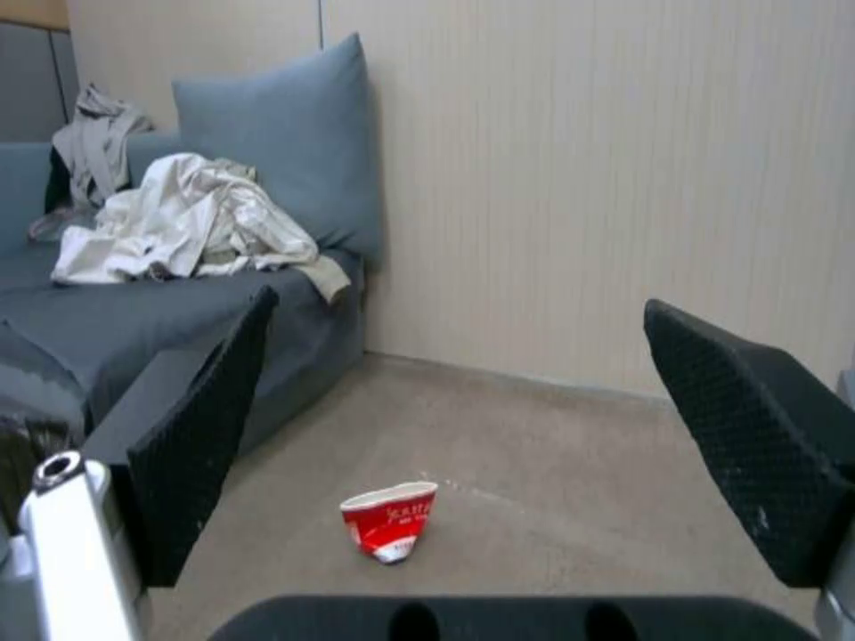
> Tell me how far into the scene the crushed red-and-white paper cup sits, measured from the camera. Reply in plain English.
Depth: 70.7 cm.
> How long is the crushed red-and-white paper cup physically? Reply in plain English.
I'd put the crushed red-and-white paper cup at 13.0 cm.
